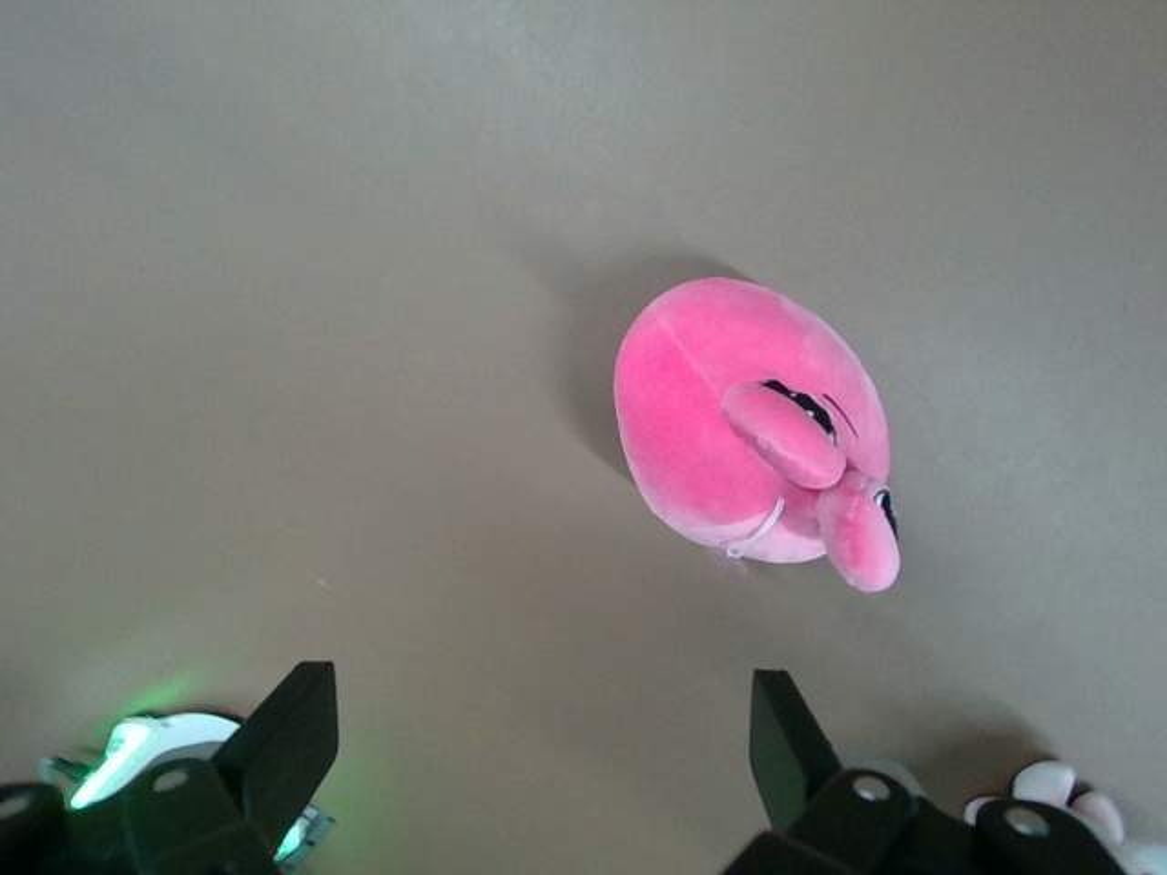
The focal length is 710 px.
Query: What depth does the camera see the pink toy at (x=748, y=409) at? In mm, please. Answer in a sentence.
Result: It's about 325 millimetres away.
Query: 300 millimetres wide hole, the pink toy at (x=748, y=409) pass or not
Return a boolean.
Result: true
